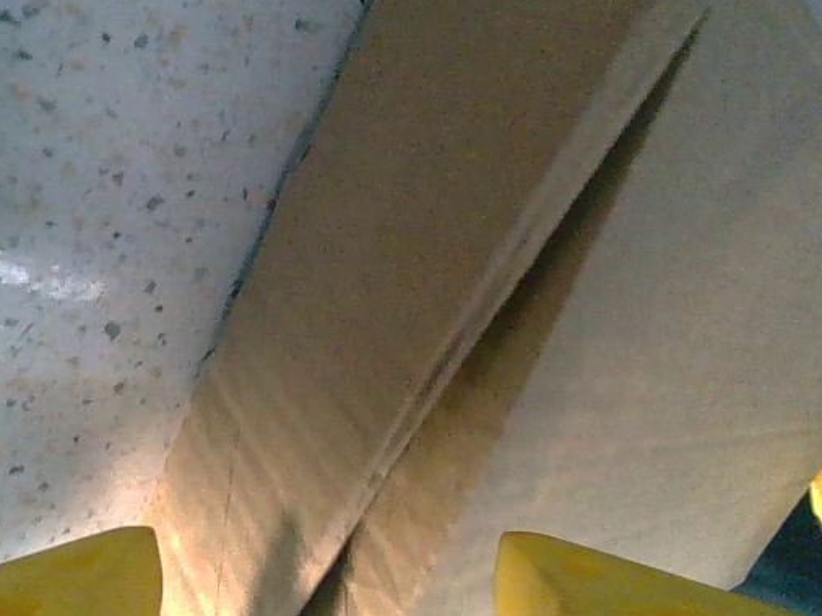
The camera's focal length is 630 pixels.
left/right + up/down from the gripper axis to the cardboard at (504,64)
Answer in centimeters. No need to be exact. 2 to the right; 7 up
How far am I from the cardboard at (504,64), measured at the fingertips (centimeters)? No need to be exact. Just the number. 8
